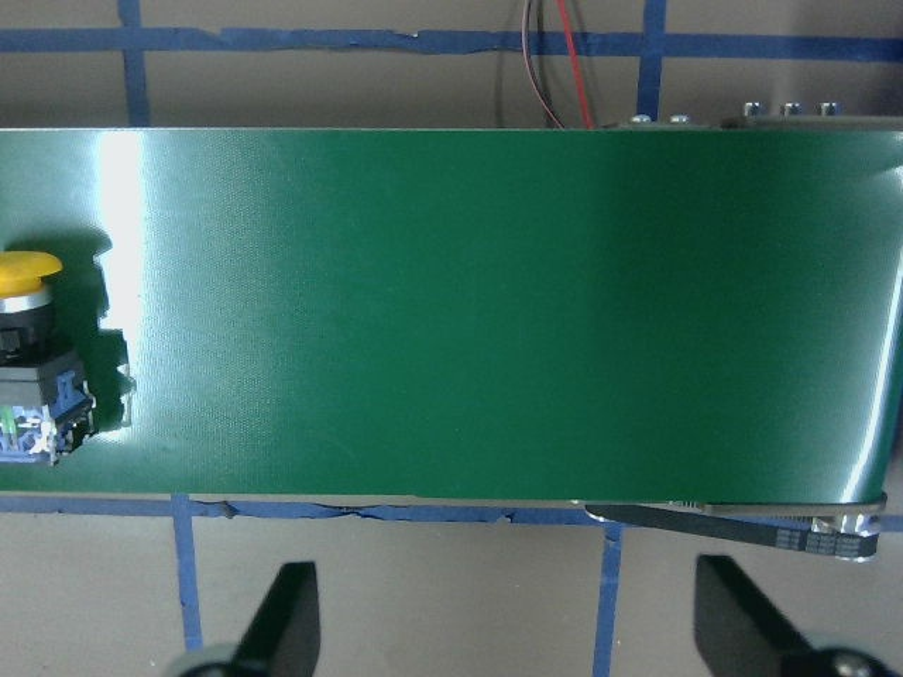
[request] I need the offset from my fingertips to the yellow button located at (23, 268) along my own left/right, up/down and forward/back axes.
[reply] 17.4 cm left, 7.4 cm up, 9.3 cm forward.
